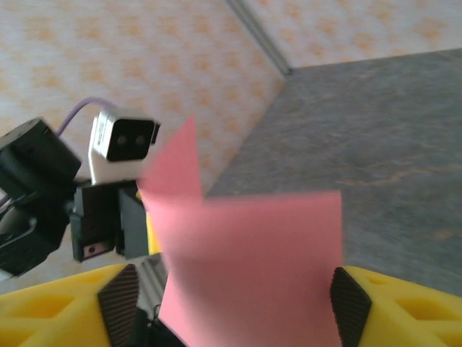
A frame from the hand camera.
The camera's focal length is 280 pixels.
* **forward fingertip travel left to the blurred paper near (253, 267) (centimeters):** 0.6
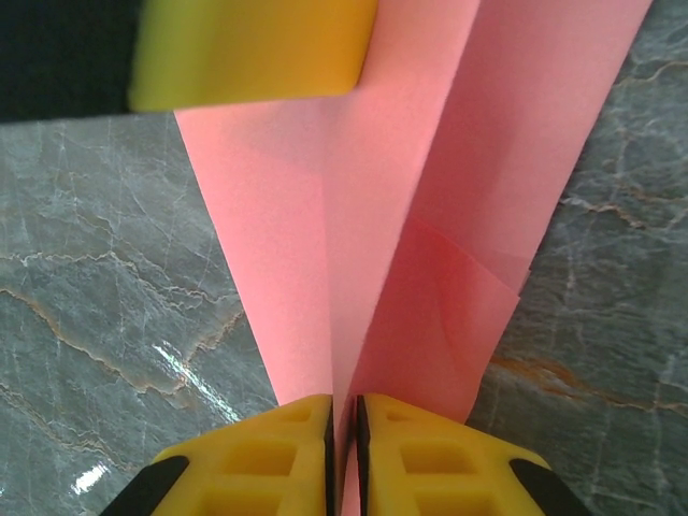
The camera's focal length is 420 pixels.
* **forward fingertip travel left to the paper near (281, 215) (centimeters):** 2.4
